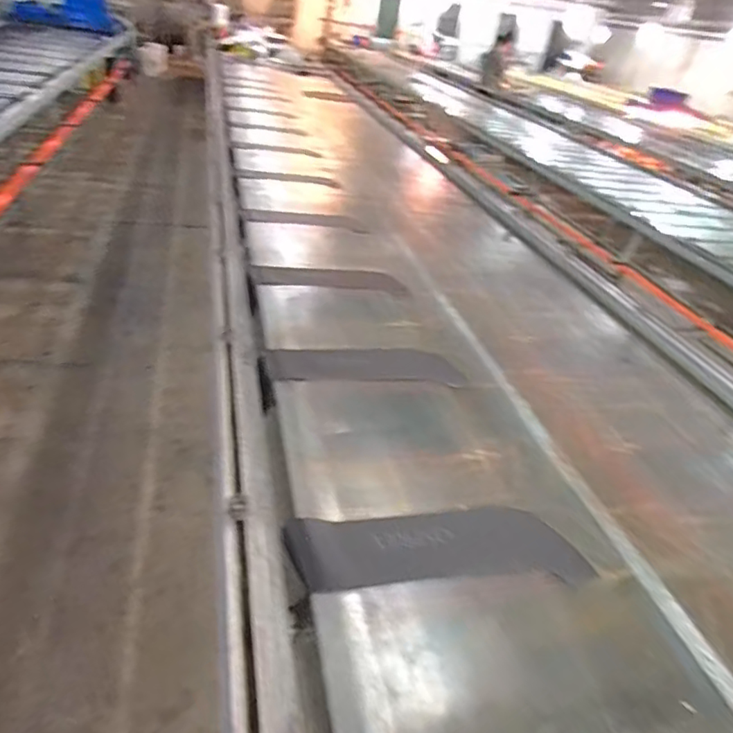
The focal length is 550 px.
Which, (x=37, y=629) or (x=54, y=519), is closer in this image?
(x=37, y=629)

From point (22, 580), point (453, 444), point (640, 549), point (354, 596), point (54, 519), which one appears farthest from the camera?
point (54, 519)

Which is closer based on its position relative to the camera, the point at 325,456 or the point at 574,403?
the point at 325,456

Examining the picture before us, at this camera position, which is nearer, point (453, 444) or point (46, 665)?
point (453, 444)

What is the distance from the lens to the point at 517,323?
1700mm

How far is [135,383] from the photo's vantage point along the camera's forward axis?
2402mm

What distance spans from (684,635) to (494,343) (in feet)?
2.873

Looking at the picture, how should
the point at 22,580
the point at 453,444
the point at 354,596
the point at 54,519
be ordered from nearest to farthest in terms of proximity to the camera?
the point at 354,596 < the point at 453,444 < the point at 22,580 < the point at 54,519

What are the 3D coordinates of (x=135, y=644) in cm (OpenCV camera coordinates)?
(-63.8, 76.8, 151.2)

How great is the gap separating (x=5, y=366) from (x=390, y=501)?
210.5 cm

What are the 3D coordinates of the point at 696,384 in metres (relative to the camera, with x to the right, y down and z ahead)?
(0.932, 0.050, 1.546)

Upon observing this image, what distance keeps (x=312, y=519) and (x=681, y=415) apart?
1021 mm

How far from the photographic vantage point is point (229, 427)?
1.108 metres

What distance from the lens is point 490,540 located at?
3.106 feet

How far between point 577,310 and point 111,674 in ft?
5.725

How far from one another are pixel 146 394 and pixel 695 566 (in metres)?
2.036

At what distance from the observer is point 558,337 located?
167.0 centimetres

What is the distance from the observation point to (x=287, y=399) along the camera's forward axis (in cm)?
127.2

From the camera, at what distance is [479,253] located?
7.128 ft

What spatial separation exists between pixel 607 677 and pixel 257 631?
0.543 metres

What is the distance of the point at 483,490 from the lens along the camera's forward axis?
1.101 metres

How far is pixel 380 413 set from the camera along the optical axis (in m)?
1.246

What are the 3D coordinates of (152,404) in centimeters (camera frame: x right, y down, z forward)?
(-89.1, 16.0, 227.6)
